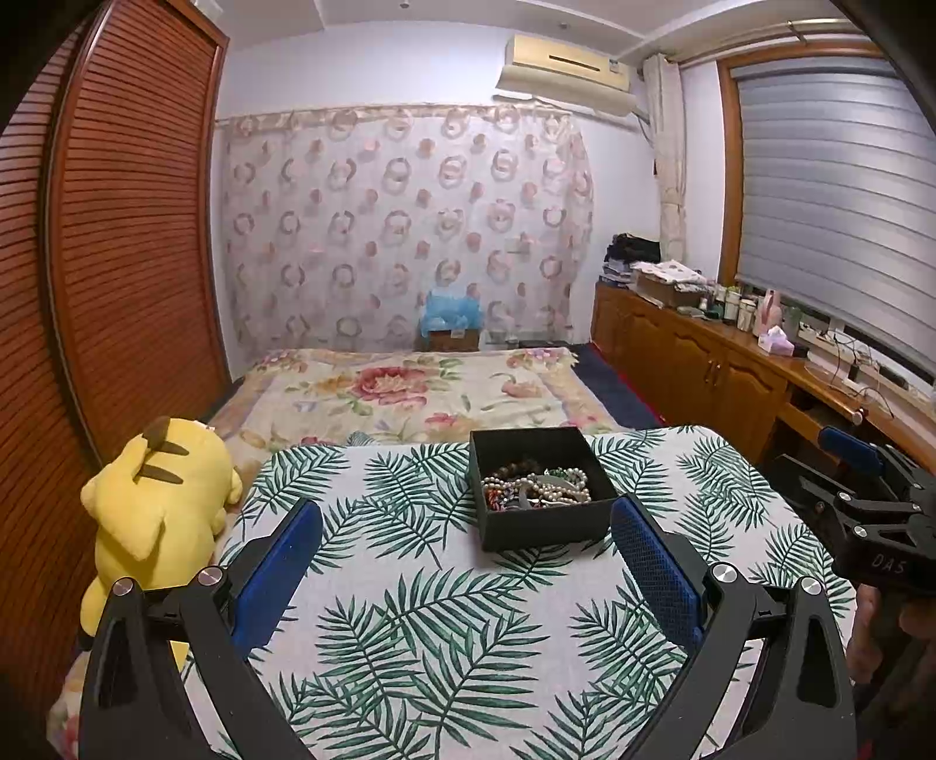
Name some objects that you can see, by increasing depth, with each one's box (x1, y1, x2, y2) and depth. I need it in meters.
1. floral bedspread: [221, 427, 854, 760]; 0.231 m
2. black box: [469, 427, 618, 551]; 0.403 m
3. floral bedspread: [212, 348, 622, 482]; 1.092 m
4. wooden cabinet: [711, 351, 786, 462]; 1.119 m
5. pink bottle: [753, 289, 782, 337]; 1.161 m
6. wooden cabinet: [664, 324, 724, 426]; 1.427 m
7. cardboard box: [636, 272, 702, 308]; 1.600 m
8. patterned curtain: [222, 105, 593, 360]; 1.817 m
9. cardboard box: [418, 329, 480, 352]; 2.010 m

